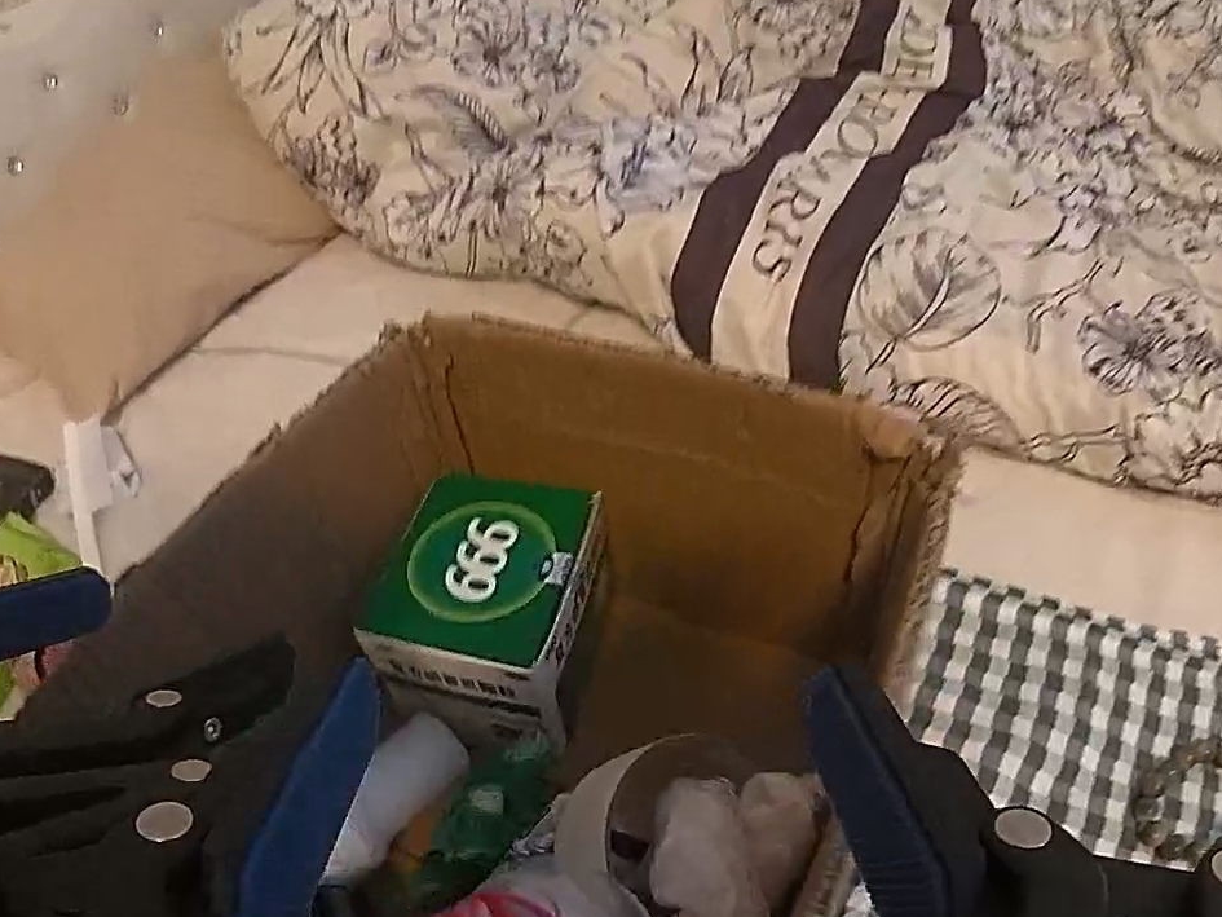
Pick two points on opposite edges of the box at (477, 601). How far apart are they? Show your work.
Actual size ≈ 10.7 cm
Endpoints: (454, 728), (499, 480)
Size in pixels = √((499 - 454)² + (728 - 480)²) = 252 px
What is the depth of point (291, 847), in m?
0.078
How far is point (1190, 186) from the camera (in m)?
0.484
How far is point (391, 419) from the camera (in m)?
0.325
